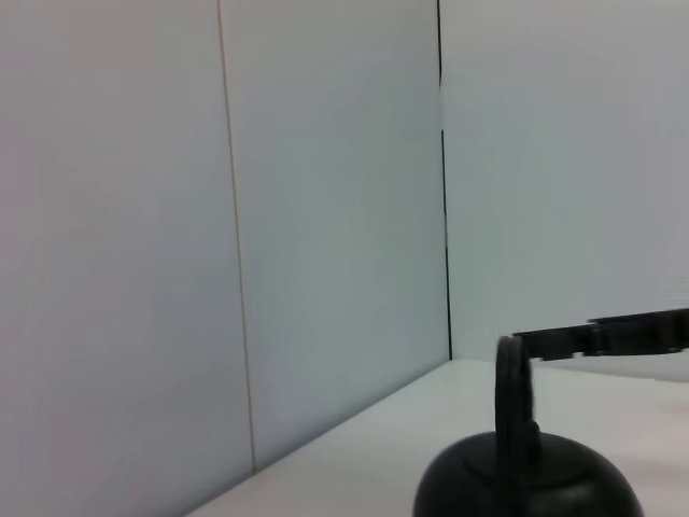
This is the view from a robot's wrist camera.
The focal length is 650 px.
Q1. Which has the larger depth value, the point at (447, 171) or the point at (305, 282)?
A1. The point at (447, 171).

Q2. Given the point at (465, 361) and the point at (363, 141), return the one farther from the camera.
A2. The point at (465, 361).

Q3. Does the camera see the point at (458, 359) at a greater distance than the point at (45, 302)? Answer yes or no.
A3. Yes.

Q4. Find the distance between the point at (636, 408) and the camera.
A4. Approximately 27.1 inches.

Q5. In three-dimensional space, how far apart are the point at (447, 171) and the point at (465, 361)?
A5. Approximately 10.3 inches.

